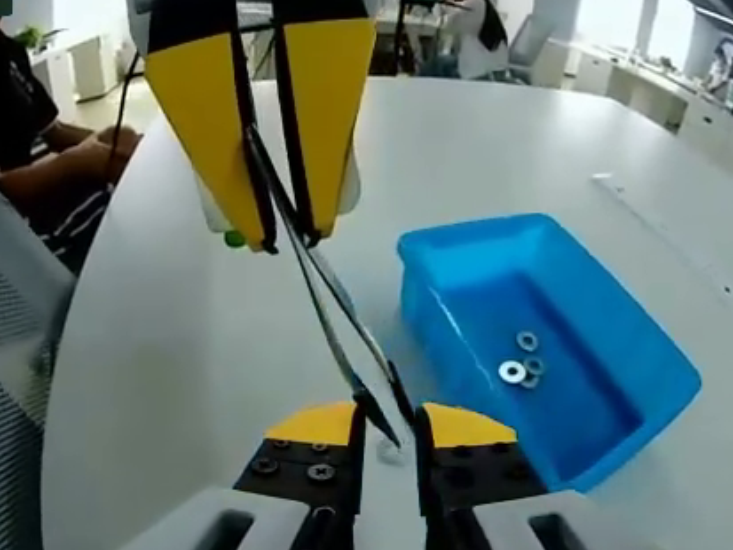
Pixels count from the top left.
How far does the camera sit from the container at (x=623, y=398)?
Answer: approximately 188 millimeters
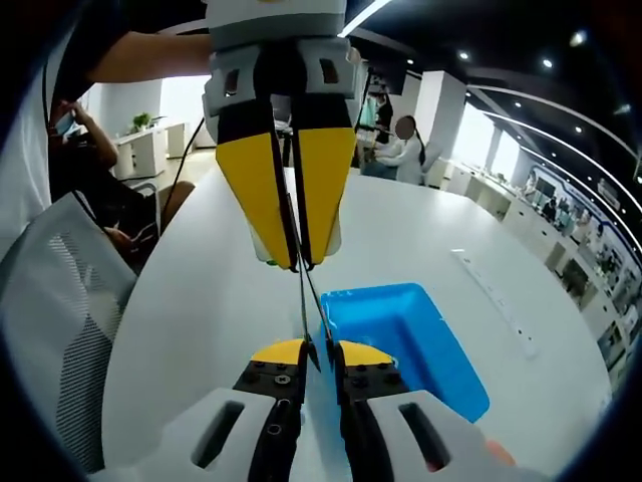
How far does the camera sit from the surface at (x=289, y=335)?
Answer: approximately 205 millimeters
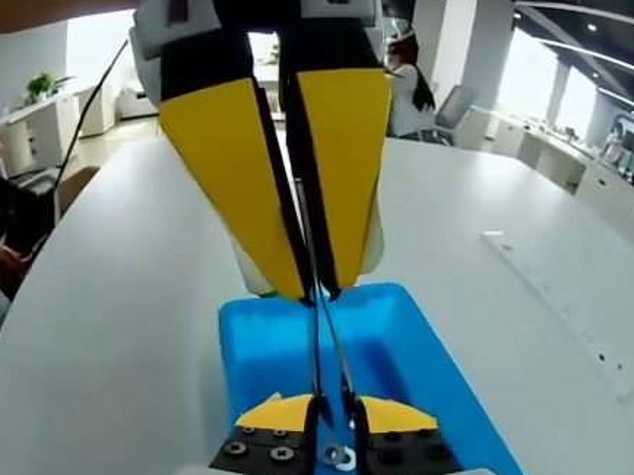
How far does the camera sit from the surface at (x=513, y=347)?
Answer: approximately 225 millimeters
